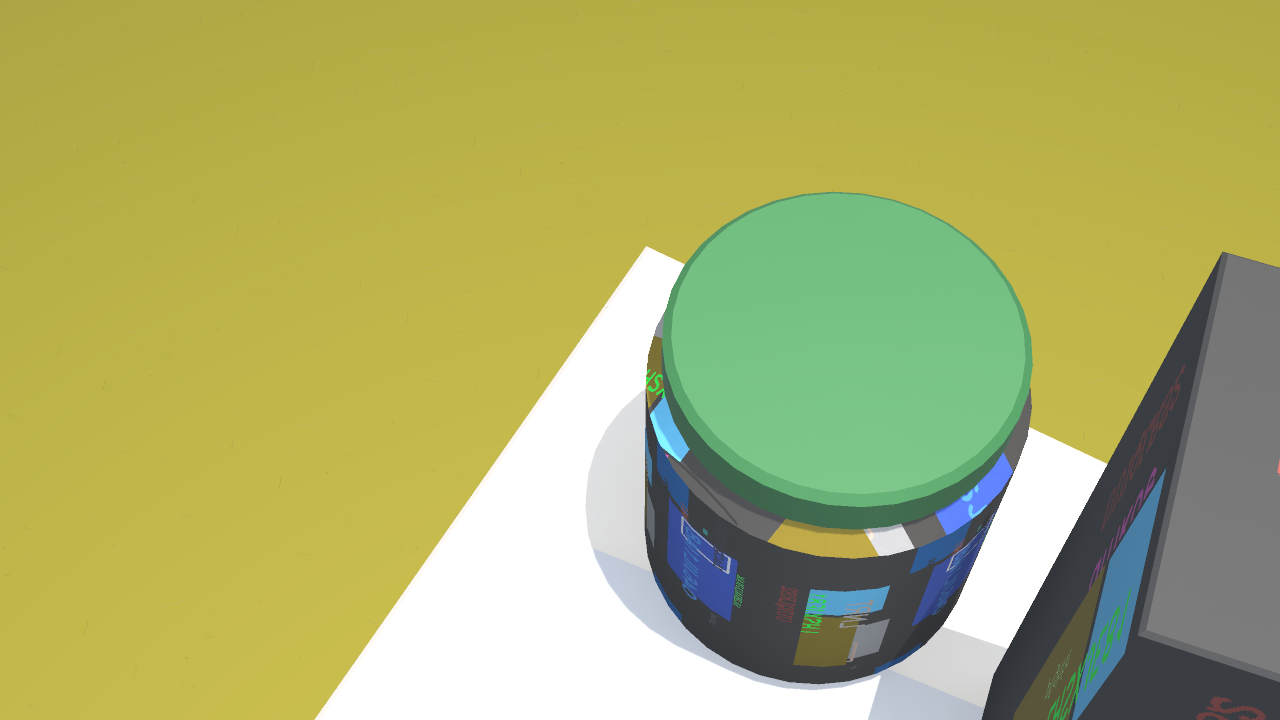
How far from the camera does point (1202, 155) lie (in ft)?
4.66

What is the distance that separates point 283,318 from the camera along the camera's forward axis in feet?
4.37

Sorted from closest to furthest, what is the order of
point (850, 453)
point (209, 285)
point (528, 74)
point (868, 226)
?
point (850, 453) < point (868, 226) < point (209, 285) < point (528, 74)

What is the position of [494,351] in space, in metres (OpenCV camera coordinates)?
(-0.119, -0.007, 1.315)

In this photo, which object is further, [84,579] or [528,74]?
[528,74]

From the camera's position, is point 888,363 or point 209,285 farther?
point 209,285

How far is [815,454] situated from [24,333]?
112.7 centimetres

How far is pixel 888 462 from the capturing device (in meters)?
0.34

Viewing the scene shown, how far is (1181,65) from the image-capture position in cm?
147.3

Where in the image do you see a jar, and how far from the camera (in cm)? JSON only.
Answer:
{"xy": [830, 432], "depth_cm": 34.0}

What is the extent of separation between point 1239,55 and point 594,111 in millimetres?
596

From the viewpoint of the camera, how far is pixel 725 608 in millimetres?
391

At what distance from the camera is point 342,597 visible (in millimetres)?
1204

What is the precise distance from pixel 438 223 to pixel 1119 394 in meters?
0.58

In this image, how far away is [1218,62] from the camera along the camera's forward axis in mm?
1475

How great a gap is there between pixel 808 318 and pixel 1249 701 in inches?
5.83

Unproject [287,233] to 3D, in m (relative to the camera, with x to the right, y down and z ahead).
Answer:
(-0.301, -0.108, 1.376)

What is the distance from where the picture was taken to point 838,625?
380 millimetres
